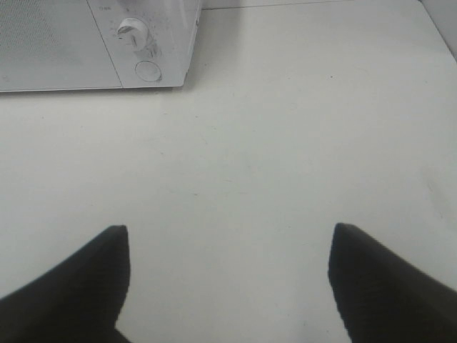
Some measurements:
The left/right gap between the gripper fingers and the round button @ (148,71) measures 10.6 cm left.
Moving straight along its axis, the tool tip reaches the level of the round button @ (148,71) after 42.0 cm.
